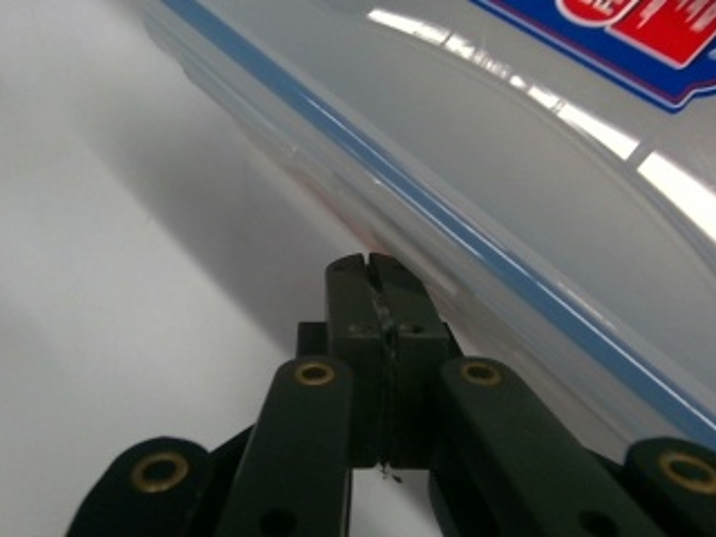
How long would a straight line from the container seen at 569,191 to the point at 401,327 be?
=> 121 millimetres.
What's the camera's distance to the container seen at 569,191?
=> 175 millimetres.
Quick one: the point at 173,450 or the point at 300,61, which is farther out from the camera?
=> The point at 300,61.
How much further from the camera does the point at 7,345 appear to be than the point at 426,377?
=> 48 millimetres.
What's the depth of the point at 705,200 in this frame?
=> 175 millimetres.
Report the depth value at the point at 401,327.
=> 82 millimetres.
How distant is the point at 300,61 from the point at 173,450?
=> 171 millimetres.
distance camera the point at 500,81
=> 193 millimetres.
